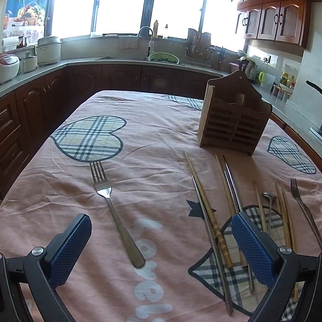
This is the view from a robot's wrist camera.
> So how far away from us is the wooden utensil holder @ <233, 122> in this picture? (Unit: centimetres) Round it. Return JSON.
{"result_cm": 37}
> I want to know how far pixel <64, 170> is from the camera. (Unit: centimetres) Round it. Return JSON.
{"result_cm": 27}
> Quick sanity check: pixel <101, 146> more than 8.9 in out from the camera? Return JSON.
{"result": true}
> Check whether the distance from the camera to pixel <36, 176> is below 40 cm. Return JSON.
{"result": true}
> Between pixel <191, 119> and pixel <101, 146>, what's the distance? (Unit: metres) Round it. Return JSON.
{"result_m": 0.30}
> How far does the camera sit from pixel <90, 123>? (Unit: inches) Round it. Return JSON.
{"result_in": 17}
